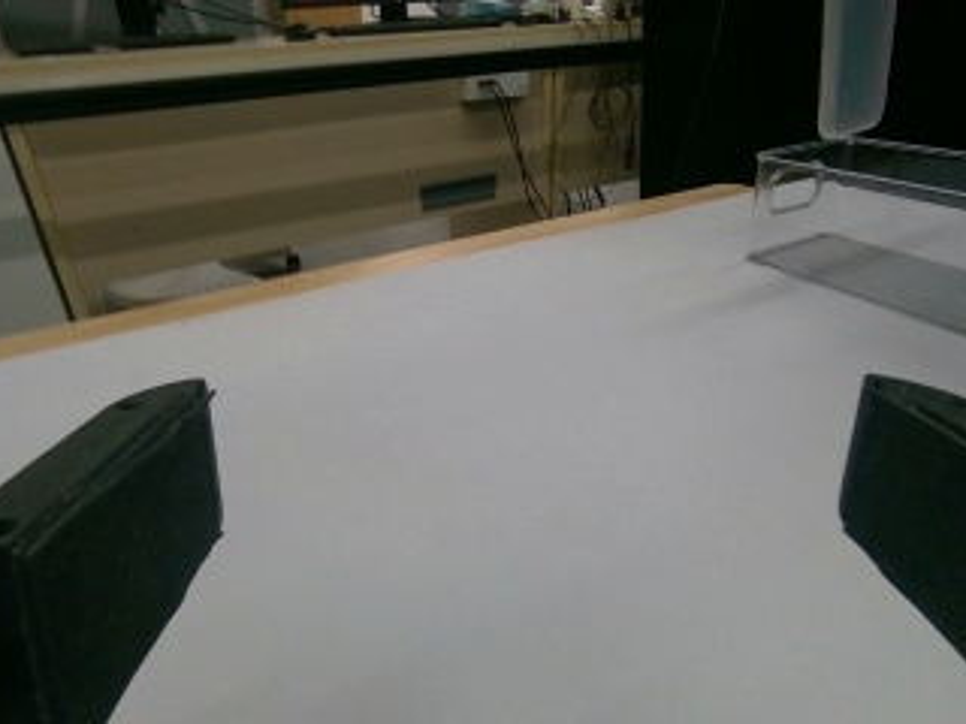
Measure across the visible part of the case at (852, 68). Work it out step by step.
Real size ≈ 3.5 cm
Endpoints: (823, 67), (889, 70)
Size in the image = √((889 - 823)² + (70 - 67)²) = 66 px
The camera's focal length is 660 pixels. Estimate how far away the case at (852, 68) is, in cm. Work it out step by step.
Depth = focal length × real size / size in the image = 660 × 3.5 / 66 = 35.0 cm
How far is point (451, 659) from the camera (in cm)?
19.1
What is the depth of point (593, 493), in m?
0.25
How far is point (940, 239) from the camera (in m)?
0.38
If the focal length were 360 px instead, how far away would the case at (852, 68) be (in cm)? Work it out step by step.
Depth = focal length × real size / size in the image = 360 × 3.5 / 66 = 19.1 cm
